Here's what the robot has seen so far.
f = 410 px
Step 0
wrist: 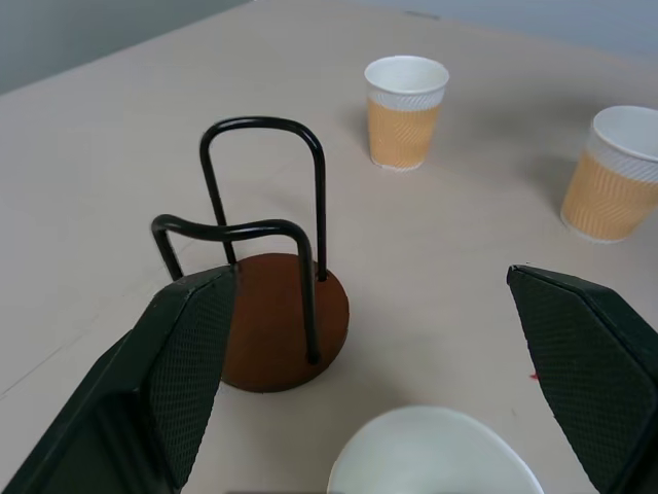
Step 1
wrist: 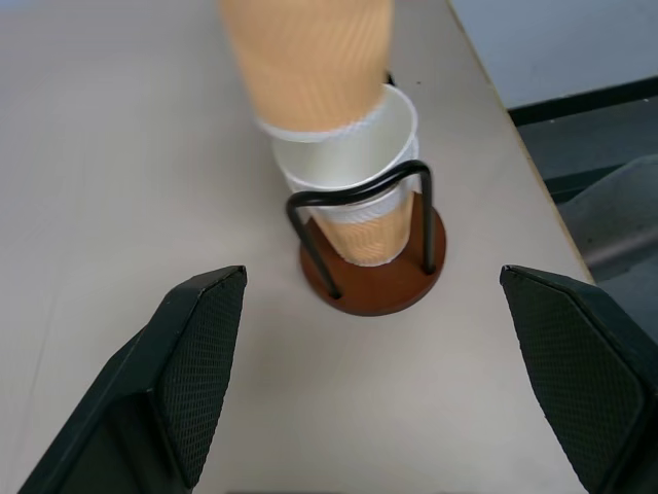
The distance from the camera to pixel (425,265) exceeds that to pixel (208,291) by 178 mm.
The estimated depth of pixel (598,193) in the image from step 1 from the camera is 430 mm.
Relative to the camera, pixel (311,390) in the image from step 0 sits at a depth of 237 mm.
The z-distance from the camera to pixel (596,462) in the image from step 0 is 71 mm.
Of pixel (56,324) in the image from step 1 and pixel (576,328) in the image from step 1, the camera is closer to pixel (576,328) in the image from step 1.
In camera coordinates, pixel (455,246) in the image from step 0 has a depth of 315 mm.
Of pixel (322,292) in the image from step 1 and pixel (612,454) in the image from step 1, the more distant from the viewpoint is pixel (322,292) in the image from step 1.
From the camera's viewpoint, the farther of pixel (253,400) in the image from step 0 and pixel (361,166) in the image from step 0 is pixel (361,166) in the image from step 0.
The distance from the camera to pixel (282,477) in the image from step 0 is 206 mm.
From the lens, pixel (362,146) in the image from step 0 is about 409 mm away.
